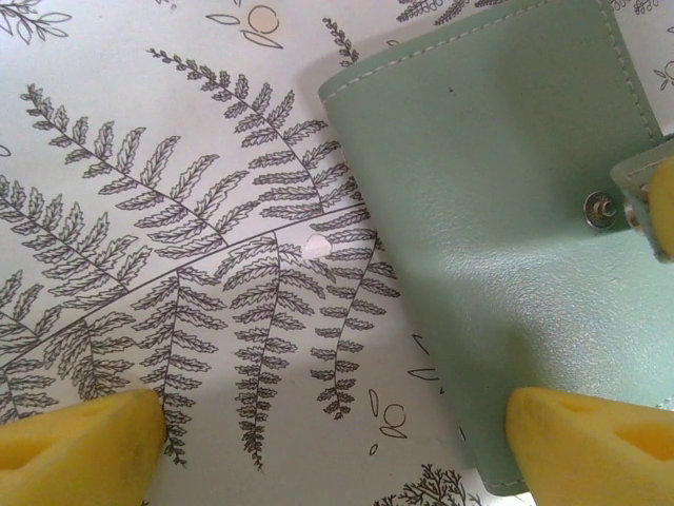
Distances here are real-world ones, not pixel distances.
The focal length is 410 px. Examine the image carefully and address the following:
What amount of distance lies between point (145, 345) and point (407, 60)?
8.8 centimetres

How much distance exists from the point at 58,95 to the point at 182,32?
32 millimetres

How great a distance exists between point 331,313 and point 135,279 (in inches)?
1.84

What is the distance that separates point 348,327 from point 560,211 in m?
0.06

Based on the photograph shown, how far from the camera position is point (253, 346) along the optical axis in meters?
0.10

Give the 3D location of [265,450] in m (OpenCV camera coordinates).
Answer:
(-0.018, 0.048, 0.099)

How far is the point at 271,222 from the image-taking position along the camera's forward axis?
0.10 metres

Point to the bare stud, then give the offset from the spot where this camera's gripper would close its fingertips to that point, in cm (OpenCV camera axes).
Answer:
[603,209], offset (6.0, -4.5, 0.2)

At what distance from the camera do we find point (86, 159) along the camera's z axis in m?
0.09

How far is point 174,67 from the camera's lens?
0.321ft

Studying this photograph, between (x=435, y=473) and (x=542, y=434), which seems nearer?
(x=542, y=434)

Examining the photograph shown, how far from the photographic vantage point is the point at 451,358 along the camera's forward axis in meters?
0.09

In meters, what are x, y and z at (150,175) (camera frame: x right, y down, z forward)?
(-0.045, -0.018, 0.096)

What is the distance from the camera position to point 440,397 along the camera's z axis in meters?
0.11

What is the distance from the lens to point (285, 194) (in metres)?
0.10

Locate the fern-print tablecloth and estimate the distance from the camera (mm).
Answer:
(158,211), 96 mm

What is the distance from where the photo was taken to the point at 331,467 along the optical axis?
101 millimetres

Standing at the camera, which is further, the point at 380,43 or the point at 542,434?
the point at 380,43
